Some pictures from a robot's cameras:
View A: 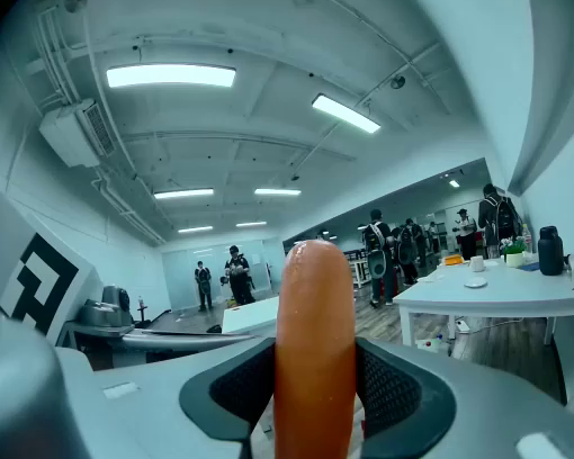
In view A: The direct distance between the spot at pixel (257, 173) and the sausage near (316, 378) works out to 16 feet.
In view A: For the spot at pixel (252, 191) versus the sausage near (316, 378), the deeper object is the spot at pixel (252, 191).
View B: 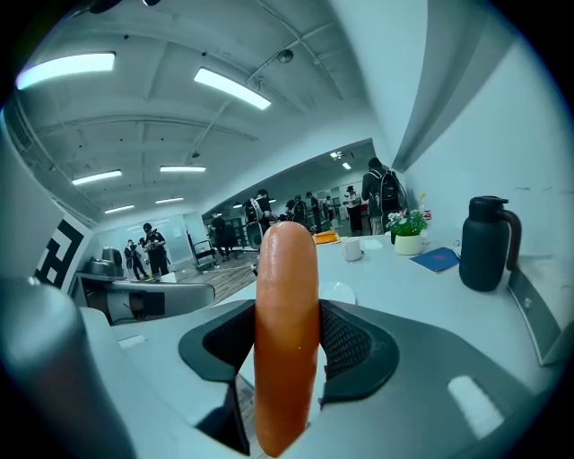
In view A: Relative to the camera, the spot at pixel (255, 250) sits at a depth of 21 feet.
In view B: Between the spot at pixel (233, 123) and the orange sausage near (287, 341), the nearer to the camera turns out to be the orange sausage near (287, 341).
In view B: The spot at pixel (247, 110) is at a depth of 7 feet.
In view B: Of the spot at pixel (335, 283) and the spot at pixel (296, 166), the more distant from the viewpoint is the spot at pixel (296, 166).
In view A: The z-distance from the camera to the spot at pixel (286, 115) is 9 feet.
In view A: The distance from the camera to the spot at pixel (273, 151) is 12 feet.
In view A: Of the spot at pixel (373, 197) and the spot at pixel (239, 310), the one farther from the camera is the spot at pixel (373, 197).
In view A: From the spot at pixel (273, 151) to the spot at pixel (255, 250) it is 12 feet.
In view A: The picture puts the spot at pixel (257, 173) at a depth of 15 feet.
